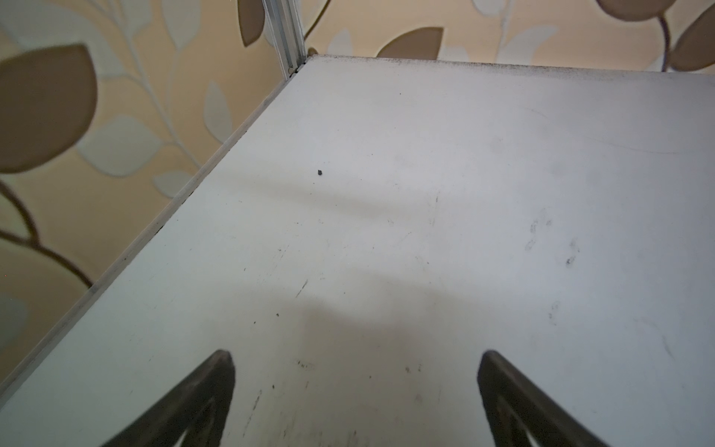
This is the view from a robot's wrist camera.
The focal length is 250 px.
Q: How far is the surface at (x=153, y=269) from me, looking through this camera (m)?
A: Approximately 0.193 metres.
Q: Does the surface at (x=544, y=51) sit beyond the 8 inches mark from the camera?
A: Yes
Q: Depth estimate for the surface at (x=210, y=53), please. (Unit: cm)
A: 30.7 centimetres from the camera.
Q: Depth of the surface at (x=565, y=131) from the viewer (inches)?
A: It's roughly 9.6 inches from the lens.
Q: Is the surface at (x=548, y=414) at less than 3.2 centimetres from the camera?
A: No
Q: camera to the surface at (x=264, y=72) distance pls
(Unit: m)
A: That's 0.396 metres.
